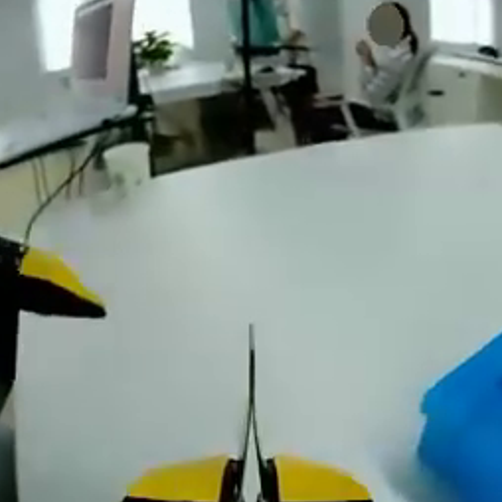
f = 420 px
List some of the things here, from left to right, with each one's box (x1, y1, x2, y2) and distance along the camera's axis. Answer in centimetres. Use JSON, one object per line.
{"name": "white trash bin", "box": [103, 142, 152, 196], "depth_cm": 57.3}
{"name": "green potted plant", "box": [132, 30, 176, 73], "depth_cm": 275.0}
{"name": "white desk", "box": [140, 61, 300, 105], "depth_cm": 214.8}
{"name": "white office chair", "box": [340, 49, 433, 138], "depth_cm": 196.2}

